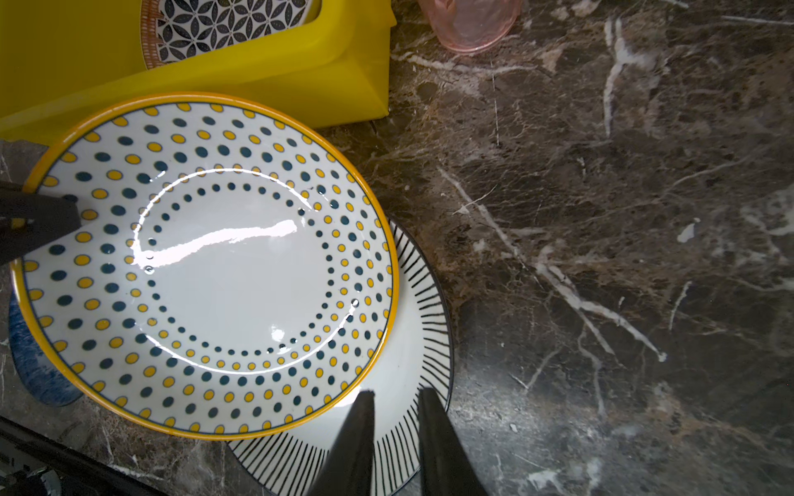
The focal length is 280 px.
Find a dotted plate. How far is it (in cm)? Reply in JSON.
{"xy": [202, 308], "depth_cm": 18.8}
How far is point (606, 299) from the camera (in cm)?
16.9
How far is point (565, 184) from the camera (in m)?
0.180
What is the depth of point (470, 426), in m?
0.190
